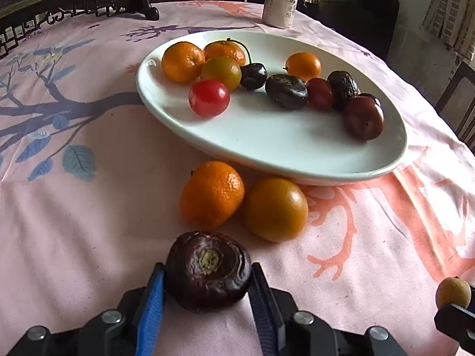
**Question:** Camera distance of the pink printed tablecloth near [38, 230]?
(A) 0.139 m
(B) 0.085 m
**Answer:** A

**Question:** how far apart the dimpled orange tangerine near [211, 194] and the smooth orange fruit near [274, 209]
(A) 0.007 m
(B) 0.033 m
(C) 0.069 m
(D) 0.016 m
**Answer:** B

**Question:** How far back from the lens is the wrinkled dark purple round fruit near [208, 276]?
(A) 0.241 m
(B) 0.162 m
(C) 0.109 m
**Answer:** C

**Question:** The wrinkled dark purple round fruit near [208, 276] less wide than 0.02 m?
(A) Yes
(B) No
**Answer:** B

